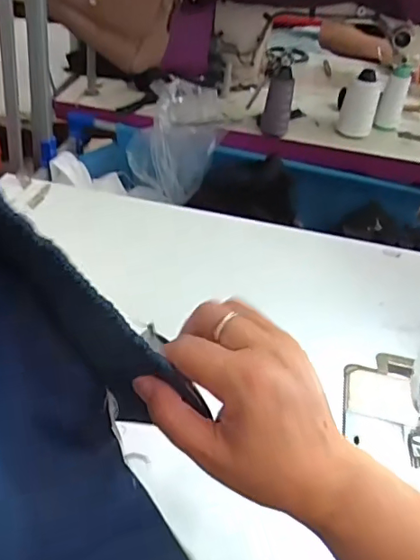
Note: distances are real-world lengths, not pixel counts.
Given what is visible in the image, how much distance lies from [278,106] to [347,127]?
137mm

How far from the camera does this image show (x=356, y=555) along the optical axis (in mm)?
263

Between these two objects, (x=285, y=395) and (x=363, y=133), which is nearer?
(x=285, y=395)

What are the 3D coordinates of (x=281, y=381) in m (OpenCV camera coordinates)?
(0.036, 0.051, 0.265)

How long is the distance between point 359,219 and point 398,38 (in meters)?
0.387

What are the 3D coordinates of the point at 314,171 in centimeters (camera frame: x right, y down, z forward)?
(18.6, -19.4, 96.1)

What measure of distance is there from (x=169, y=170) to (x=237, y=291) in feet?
0.970

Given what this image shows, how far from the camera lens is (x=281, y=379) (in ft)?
0.871

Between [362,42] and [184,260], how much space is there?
0.955 metres

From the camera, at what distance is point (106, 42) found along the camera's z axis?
0.851 meters

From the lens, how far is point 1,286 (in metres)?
0.264

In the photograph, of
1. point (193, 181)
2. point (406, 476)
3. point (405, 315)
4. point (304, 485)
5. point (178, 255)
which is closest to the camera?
point (304, 485)

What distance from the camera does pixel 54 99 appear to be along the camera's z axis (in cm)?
100.9

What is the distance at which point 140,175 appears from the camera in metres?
1.003

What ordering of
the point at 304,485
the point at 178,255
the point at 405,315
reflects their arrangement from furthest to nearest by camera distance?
the point at 178,255
the point at 405,315
the point at 304,485

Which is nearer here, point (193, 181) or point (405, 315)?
point (405, 315)

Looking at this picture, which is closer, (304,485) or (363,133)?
(304,485)

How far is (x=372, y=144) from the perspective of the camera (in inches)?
41.92

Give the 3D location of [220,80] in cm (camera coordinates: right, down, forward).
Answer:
(2.1, -40.5, 109.4)

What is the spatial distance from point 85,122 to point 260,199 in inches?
13.85

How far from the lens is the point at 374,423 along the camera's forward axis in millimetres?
505

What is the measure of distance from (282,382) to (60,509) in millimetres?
168

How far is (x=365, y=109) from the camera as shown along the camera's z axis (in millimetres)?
937
